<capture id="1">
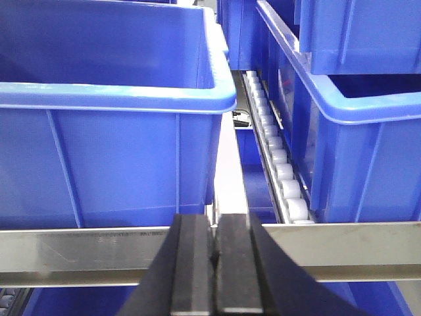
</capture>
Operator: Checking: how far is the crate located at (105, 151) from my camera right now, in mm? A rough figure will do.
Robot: ~292 mm
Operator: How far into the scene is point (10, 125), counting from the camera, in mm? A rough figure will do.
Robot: ~269 mm
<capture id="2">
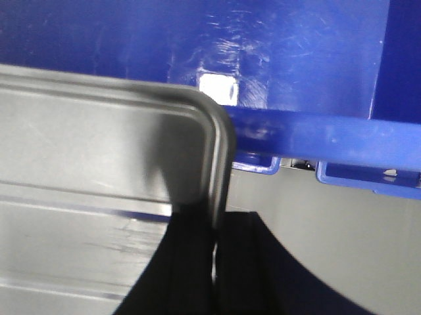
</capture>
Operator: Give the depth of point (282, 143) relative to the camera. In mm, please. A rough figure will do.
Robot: ~121 mm
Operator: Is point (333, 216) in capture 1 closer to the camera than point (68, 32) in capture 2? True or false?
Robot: false
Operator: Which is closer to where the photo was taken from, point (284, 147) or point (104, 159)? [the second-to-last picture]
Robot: point (104, 159)
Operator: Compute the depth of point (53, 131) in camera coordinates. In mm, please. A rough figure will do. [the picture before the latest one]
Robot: ~278 mm
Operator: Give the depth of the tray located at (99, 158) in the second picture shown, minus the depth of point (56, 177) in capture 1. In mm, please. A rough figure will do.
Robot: -182 mm
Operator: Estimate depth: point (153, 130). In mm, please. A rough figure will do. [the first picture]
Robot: ~285 mm
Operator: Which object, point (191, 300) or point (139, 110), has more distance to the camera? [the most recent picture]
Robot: point (139, 110)
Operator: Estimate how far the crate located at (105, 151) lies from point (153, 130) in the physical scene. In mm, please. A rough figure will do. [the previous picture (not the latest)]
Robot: ~48 mm
